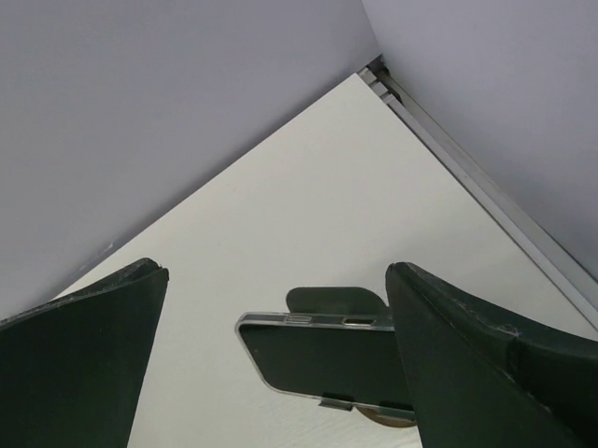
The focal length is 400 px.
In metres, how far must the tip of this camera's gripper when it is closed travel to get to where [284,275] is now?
0.277

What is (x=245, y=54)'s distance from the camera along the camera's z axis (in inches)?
17.96

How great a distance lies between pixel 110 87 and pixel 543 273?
0.448 metres

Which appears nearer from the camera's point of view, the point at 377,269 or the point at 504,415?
the point at 504,415

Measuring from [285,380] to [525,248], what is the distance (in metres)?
0.220

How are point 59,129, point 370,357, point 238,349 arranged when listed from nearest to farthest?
point 370,357 < point 238,349 < point 59,129

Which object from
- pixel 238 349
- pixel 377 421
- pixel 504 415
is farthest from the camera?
pixel 238 349

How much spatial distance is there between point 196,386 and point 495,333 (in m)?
0.388

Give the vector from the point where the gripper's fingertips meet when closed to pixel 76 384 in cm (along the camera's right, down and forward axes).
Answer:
(-3.8, 1.6, -6.7)

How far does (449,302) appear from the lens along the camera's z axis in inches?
4.07

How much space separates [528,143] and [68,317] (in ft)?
1.057

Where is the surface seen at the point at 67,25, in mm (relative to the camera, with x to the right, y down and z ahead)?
(-221, -189, 370)

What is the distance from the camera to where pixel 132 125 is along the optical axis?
1.532ft

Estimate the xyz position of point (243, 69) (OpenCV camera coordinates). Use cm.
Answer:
(-6.6, -18.1, 46.8)

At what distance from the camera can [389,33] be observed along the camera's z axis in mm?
439

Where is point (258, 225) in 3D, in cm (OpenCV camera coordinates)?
(-4.8, 0.2, 47.4)

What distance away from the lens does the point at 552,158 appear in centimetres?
28.6

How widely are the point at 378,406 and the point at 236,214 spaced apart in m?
0.297

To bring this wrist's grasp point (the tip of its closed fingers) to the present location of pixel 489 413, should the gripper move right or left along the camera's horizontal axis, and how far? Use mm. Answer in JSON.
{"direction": "right", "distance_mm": 46}

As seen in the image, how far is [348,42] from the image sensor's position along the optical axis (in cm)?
49.1

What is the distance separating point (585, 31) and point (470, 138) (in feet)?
0.719

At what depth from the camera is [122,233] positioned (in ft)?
1.912

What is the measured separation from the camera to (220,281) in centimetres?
46.1

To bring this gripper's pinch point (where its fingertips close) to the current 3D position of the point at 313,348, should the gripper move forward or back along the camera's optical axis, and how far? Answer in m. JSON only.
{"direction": "forward", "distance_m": 0.110}

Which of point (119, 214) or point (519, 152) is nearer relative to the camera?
point (519, 152)

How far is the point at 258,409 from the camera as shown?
37.0 cm

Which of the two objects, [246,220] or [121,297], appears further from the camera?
[246,220]
